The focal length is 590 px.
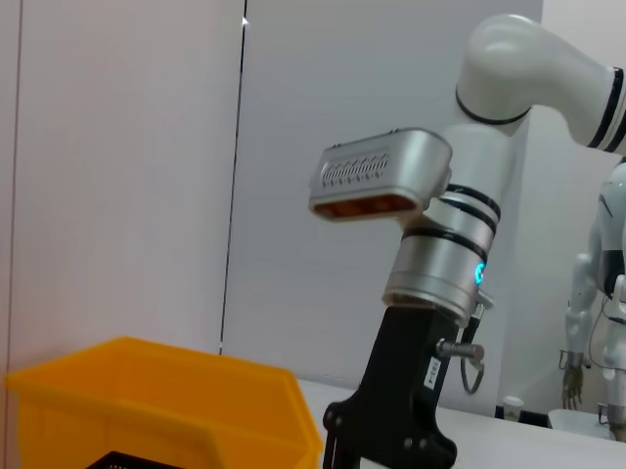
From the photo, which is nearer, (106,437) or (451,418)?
(106,437)

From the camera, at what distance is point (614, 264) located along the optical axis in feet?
6.417

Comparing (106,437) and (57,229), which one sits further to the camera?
(57,229)

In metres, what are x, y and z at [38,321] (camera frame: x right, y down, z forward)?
(-0.240, 0.076, 0.539)

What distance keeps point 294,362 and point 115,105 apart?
17.42 inches

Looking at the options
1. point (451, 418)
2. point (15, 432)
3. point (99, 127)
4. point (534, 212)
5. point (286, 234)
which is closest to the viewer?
point (15, 432)

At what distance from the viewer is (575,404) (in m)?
2.223

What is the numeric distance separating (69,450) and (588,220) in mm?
2379

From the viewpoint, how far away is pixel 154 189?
2.252 feet

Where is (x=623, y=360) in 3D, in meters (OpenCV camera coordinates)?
(0.874, 0.339, 1.657)

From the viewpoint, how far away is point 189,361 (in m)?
0.548

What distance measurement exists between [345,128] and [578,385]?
1791 millimetres

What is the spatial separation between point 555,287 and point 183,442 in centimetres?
234.2

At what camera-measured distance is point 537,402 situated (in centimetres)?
251.4

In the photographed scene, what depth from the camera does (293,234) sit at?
0.853 meters

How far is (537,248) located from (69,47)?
2277 mm

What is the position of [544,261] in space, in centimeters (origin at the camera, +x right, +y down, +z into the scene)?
(98.2, 10.0, 247.7)

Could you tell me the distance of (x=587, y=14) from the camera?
235.7 cm

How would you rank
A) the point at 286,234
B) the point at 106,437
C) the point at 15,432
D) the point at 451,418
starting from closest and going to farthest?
the point at 106,437 < the point at 15,432 < the point at 451,418 < the point at 286,234

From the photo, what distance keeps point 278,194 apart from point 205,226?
116mm

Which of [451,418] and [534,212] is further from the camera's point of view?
[534,212]

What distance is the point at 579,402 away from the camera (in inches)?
87.51

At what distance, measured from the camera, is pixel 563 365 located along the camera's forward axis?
223.8 centimetres
